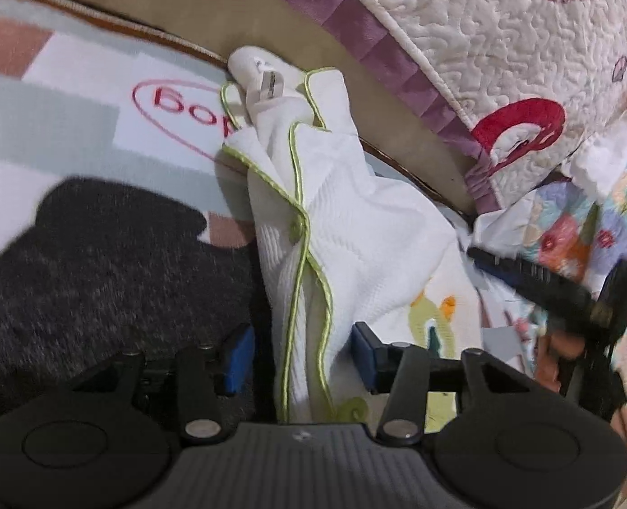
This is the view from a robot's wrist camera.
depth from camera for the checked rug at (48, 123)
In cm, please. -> The checked rug at (48, 123) has a depth from the camera of 12.7 centimeters.
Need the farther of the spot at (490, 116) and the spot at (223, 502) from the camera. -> Of the pair the spot at (490, 116) and the spot at (223, 502), the one farther out is the spot at (490, 116).
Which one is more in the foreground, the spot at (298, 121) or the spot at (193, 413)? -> Of the spot at (193, 413) and the spot at (298, 121), the one nearer the lens is the spot at (193, 413).
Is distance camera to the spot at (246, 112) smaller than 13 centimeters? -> No
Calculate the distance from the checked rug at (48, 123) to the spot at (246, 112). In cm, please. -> The estimated distance from the spot at (246, 112) to the checked rug at (48, 123) is 15.9 centimeters.
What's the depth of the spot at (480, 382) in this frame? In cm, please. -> The camera is separated from the spot at (480, 382) by 7.6 centimeters.
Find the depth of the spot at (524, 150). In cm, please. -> The estimated depth of the spot at (524, 150) from the camera is 47.5 centimeters.
